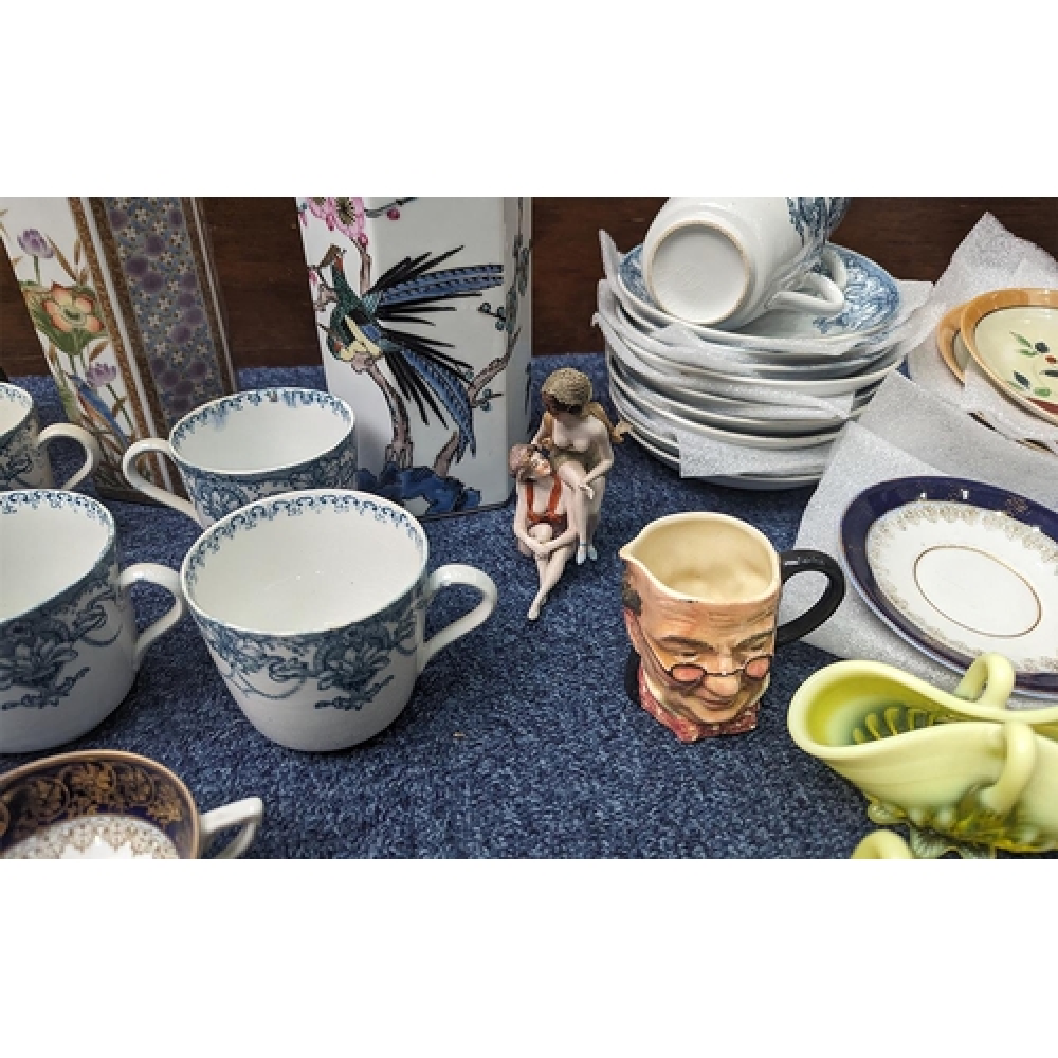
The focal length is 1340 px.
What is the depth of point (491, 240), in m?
0.602
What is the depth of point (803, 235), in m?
0.649
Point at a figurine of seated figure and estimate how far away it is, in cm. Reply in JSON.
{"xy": [578, 447], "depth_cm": 59.2}
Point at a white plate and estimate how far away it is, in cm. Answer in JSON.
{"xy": [775, 381], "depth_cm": 63.5}
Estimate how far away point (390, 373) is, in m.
0.630
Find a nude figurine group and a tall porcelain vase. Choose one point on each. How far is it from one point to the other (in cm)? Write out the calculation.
Nude figurine group: at (561, 479), depth ~ 60.1 cm
Tall porcelain vase: at (428, 341), depth ~ 62.2 cm
Difference across the image ~ 8.9 cm
Depth difference = 62.2 - 60.1 = 2.1 cm
Straight-line distance = sqrt(difference across the image**2 + depth difference**2) = sqrt(8.9**2 + 2.1**2) = 9.1 cm
